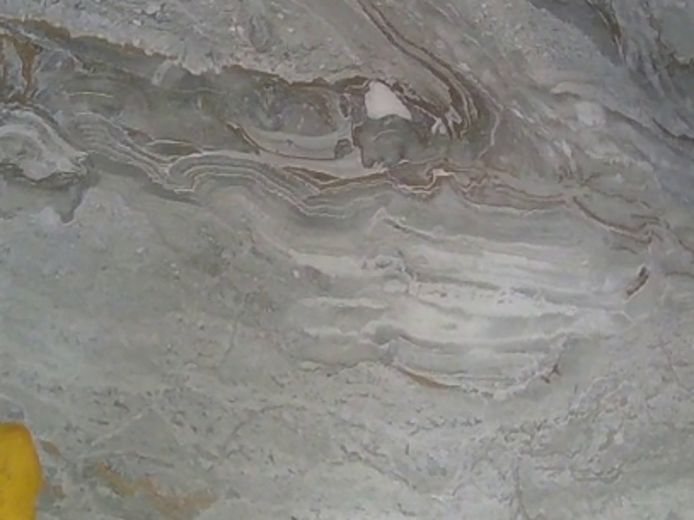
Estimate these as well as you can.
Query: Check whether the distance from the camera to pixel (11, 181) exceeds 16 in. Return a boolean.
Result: false
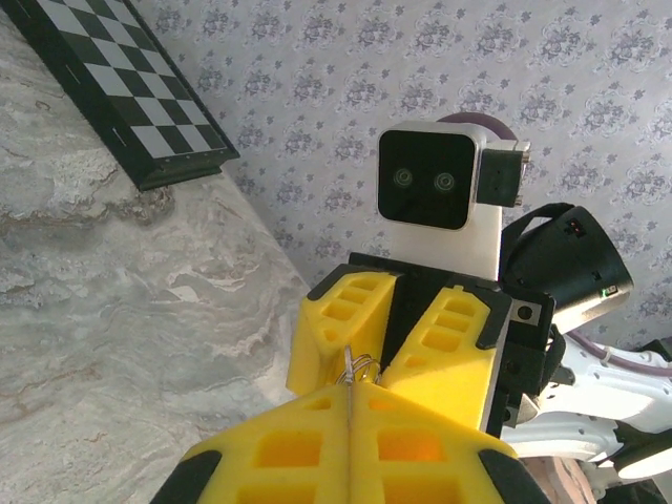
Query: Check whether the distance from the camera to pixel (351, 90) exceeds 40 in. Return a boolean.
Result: false
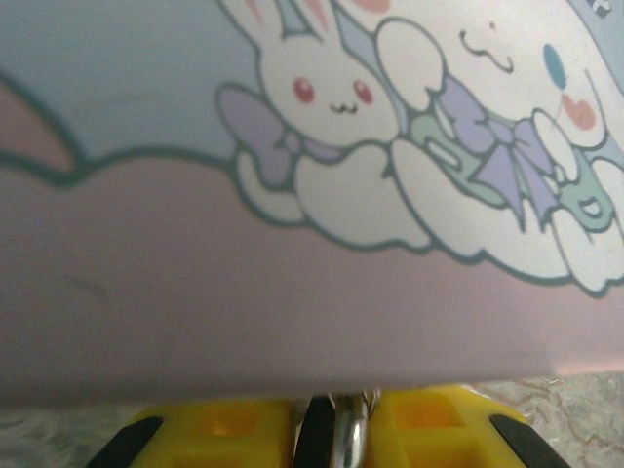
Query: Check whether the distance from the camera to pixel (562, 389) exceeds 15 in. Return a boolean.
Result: false
